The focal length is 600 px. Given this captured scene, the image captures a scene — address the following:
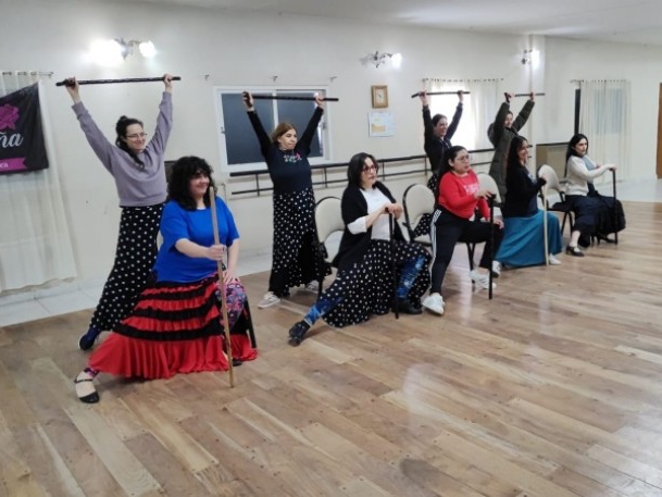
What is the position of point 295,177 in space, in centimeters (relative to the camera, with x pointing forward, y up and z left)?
(423, 50, 25)

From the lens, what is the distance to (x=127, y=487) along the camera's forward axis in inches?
86.0

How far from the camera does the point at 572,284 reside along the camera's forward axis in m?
4.35

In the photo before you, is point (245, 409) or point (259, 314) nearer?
point (245, 409)

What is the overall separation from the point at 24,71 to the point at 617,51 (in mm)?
8918

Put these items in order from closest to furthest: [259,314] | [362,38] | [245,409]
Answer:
[245,409] < [259,314] < [362,38]

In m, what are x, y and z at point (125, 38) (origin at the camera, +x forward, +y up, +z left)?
(5.15, 1.76, 1.72)

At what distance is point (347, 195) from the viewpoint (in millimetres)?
3801

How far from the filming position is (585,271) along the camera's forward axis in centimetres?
468

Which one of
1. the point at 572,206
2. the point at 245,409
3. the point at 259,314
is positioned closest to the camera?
the point at 245,409

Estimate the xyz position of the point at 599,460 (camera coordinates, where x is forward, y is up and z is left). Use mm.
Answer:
(2097, -765, -968)

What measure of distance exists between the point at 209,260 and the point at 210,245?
100mm

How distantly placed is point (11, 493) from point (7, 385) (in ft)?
3.81

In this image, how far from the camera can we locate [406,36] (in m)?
6.93

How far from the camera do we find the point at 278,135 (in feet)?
13.6

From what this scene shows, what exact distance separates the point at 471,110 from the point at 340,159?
2.21m

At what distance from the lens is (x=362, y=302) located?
3.82 m

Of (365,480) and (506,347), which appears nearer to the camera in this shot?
(365,480)

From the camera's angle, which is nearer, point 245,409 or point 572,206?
point 245,409

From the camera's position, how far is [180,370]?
3.19 metres

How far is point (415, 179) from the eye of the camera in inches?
285

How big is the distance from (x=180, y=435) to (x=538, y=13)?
6.01m

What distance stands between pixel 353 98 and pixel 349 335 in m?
3.64
